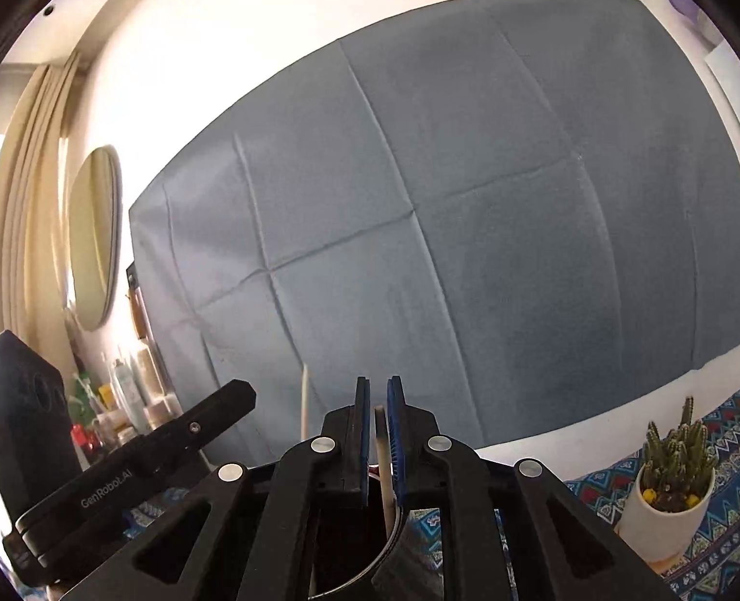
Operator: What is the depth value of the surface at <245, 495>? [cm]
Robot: 5.9 centimetres or so.
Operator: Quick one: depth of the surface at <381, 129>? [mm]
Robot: Around 318 millimetres.
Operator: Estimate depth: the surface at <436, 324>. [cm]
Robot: I'd estimate 32.9 centimetres.
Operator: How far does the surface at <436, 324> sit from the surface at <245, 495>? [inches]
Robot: Roughly 11.5 inches in a straight line.
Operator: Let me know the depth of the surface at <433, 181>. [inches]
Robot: About 12.1 inches.
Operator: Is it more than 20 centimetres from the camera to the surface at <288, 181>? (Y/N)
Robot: Y
